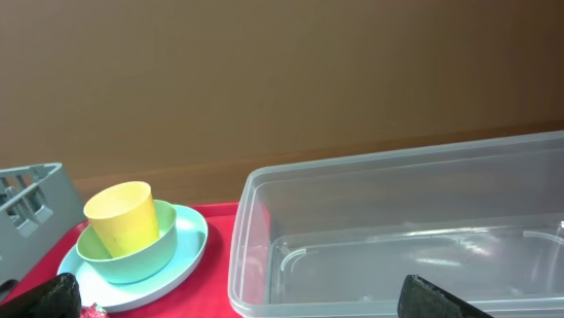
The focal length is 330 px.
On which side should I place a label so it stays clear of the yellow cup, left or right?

right

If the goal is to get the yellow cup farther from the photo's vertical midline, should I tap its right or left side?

right

